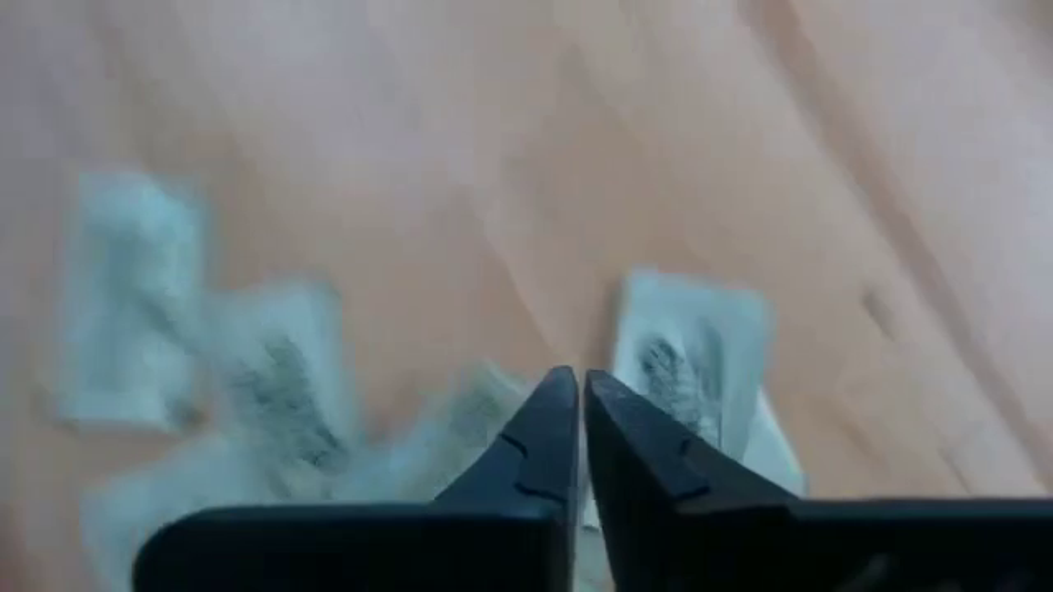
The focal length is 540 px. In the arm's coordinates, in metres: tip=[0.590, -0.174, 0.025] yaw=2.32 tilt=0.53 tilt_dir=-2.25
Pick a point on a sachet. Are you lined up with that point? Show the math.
Sachet: pixel (691, 370)
Where the gripper would land: (587, 387)
Offset right in the image ≈ 0.025 m
Offset up in the image ≈ 0.004 m
Image right, in the arm's axes = (cos(yaw), sin(yaw)) = (cos(2.32), sin(2.32)) = (-0.681, 0.732)
Image up, in the arm's axes = (-sin(yaw), cos(yaw)) = (-0.732, -0.681)
Move = offset right × image right + offset up × image up = 0.025 × (-0.681, 0.732) + 0.004 × (-0.732, -0.681) = (-0.020, 0.016) m
Goal = tip + move = (0.590, -0.174) + (-0.020, 0.016) = (0.570, -0.158) m
Distance to move = √((-0.020)² + 0.016²) = 0.026 m
Lined up (within 0.02 m)? 0.026 ≥ 0.02, so no
